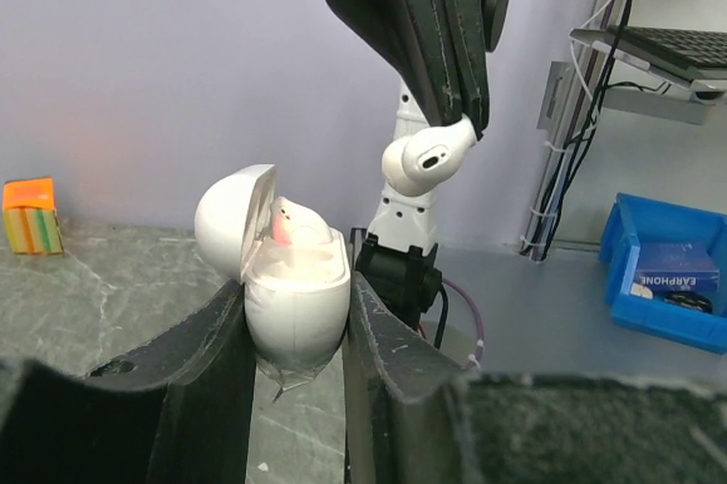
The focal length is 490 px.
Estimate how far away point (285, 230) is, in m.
0.117
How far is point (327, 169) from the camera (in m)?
0.805
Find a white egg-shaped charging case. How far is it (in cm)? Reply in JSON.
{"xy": [295, 285], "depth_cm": 10.3}
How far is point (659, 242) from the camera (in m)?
0.767
